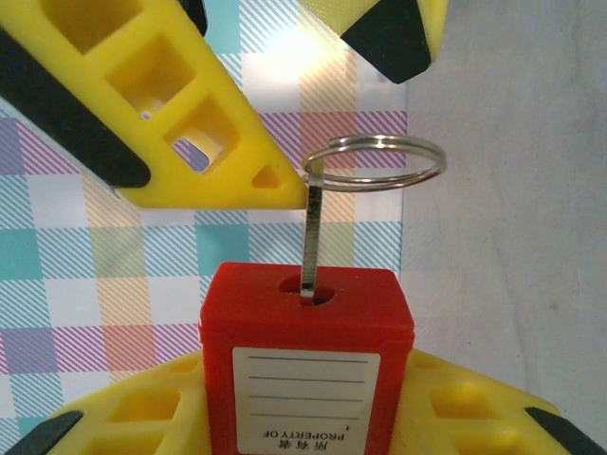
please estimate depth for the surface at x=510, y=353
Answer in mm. Close to 312 mm.
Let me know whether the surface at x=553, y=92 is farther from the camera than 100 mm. Yes
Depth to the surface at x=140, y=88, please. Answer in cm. Close to 6.7 cm.
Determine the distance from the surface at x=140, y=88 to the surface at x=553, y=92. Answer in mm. ~288 mm
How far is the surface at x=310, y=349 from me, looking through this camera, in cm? 6.5 cm or so.
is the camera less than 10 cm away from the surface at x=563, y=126 No
